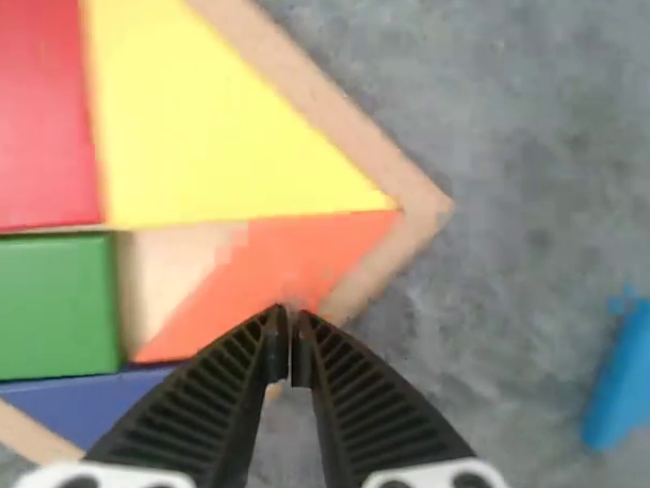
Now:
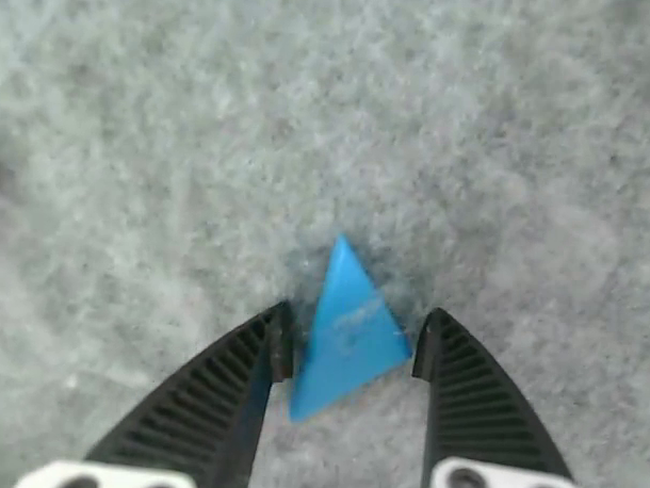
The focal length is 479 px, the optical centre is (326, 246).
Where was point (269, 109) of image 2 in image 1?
[635, 195]
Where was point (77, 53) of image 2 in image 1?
[520, 140]
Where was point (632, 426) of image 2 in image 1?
out of view
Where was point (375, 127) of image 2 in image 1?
out of view
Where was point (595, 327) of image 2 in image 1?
out of view
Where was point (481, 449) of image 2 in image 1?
on the gripper
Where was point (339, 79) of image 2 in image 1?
out of view
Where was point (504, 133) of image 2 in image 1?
out of view
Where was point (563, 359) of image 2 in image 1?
out of view
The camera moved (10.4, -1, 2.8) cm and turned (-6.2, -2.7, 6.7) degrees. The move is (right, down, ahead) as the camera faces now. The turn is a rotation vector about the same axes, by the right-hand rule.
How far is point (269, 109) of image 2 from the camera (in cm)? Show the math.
In image 1: (635, 195)
Lens distortion: small
Corrected for the turn = (635, 195) rotated by (6.2, 2.7, -6.7) degrees = (664, 100)
Disparity in x = 664 - 269 = 395 px
Pixels from centre = 664 - 326 = 338 px
Depth = (focal length * move right - pixels from centre * move ahead) / disparity = (479 * 10.4 - 338 * 2.8) / 395 = (4981.6 - 946.4) / 395 = 4035.2 / 395 = 10.2 cm
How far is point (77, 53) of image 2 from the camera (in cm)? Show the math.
In image 1: (520, 140)
Lens distortion: small
Corrected for the turn = (520, 140) rotated by (6.2, 2.7, -6.7) degrees = (536, 57)
Disparity in x = 536 - 77 = 459 px
Pixels from centre = 536 - 326 = 210 px
Depth = (focal length * move right - pixels from centre * move ahead) / disparity = (479 * 10.4 - 210 * 2.8) / 459 = (4981.6 - 588) / 459 = 4393.6 / 459 = 9.6 cm
